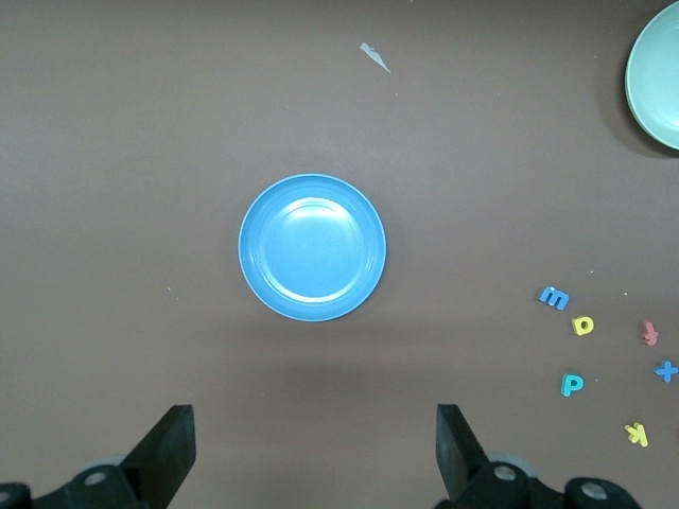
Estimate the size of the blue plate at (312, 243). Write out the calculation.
Real span ≈ 19.7 cm
Opposite edges: (312, 174), (312, 320)
Span in the image = 320 - 174 = 146 px
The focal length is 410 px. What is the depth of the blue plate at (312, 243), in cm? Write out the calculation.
Depth = focal length · real span / span in the image = 410 · 19.7 / 146 = 55.3 cm
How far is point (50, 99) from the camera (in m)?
0.571
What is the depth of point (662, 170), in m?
0.555
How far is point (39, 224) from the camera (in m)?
0.584
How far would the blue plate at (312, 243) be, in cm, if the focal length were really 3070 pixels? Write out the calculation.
Depth = focal length · real span / span in the image = 3070 · 19.7 / 146 = 414.2 cm
